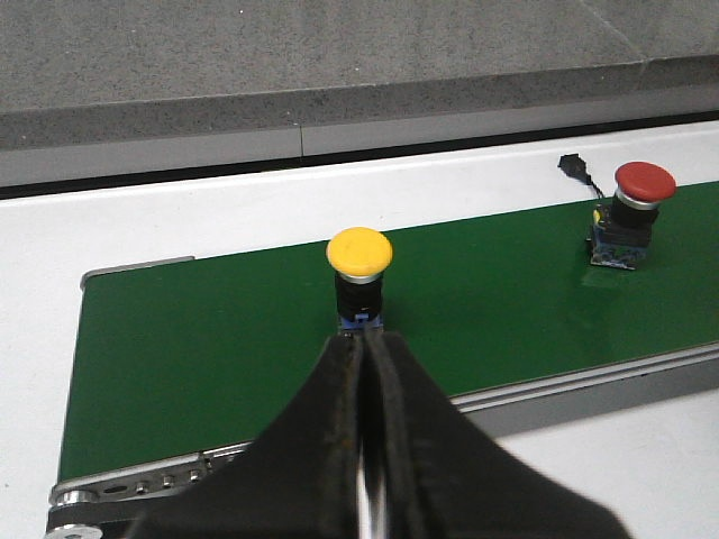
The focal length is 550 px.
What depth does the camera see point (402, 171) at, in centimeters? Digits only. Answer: 59.9
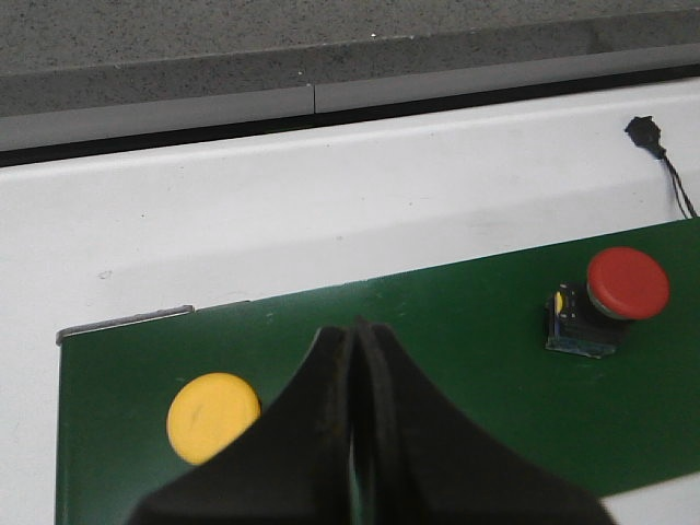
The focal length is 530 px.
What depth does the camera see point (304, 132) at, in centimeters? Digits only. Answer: 47.9
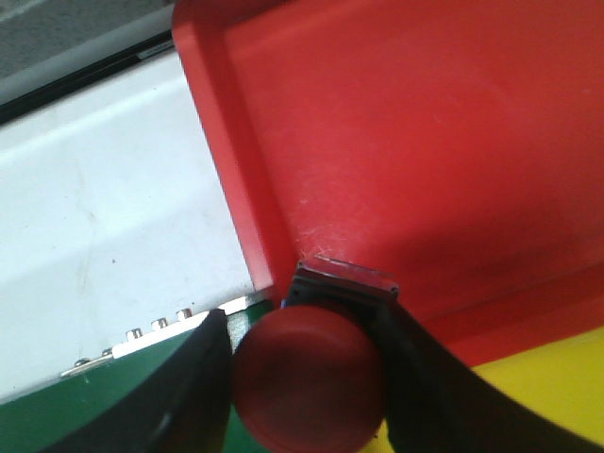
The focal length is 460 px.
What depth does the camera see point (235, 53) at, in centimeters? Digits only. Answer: 29.9
